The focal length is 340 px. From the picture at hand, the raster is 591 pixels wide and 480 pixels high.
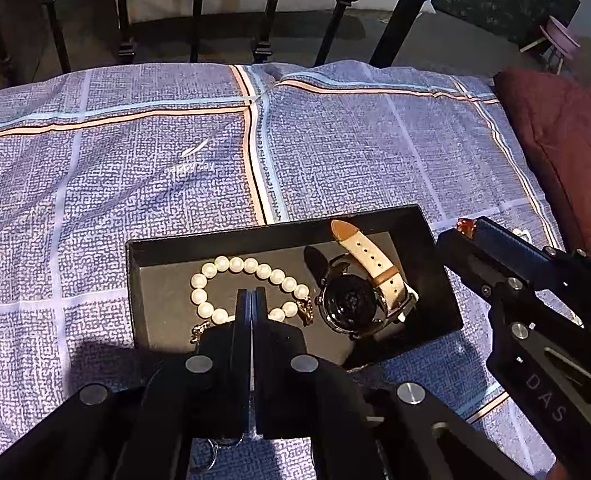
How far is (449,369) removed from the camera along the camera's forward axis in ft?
0.765

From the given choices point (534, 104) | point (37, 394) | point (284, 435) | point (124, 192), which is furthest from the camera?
point (534, 104)

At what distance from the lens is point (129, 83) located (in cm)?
26.4

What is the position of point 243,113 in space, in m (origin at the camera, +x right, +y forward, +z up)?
(-0.041, 0.259, 0.102)

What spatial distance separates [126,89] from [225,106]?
0.311 ft

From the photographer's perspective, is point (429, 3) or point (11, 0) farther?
point (429, 3)

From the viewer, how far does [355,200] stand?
0.274 m

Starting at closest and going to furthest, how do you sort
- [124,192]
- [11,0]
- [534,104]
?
1. [124,192]
2. [534,104]
3. [11,0]

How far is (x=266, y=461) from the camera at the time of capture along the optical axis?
0.176m

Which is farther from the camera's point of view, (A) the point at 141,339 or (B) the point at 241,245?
(B) the point at 241,245

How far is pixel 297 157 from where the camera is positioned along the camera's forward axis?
0.894 ft

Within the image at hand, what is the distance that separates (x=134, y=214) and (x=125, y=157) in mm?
50

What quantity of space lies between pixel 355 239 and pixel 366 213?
0.096 feet

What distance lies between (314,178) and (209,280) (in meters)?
0.118

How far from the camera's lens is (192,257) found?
0.209 meters

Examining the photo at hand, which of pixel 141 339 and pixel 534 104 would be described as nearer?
pixel 141 339

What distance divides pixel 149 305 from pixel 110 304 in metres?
0.025

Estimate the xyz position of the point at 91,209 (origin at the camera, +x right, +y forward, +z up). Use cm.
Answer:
(-13.8, 20.2, 1.9)

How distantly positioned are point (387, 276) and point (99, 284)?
173 millimetres

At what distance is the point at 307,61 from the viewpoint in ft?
3.708

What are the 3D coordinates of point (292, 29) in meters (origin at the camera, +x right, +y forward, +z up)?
(0.009, 1.186, 0.840)

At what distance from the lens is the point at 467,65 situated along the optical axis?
1.500 meters

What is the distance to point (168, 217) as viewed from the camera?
0.220 metres
